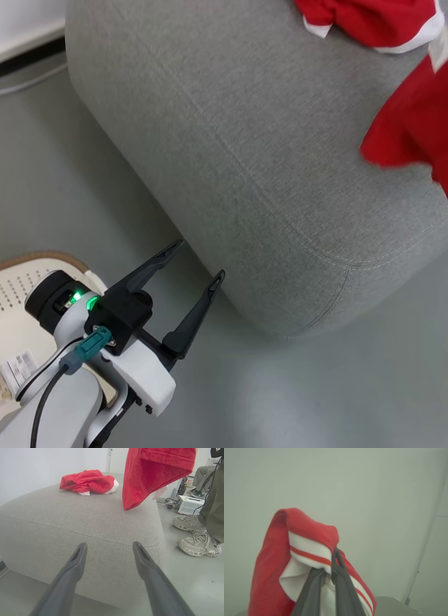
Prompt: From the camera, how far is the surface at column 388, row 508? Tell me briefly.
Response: Looks like 77.8 cm.

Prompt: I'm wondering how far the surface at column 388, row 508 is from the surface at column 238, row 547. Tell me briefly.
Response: Close to 86.7 cm.

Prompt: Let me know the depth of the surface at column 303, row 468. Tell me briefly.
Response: It's about 57.0 cm away.

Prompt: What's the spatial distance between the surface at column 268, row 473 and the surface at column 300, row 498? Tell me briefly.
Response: My estimate is 17.0 cm.

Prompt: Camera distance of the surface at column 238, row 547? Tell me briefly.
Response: That's 48.1 cm.

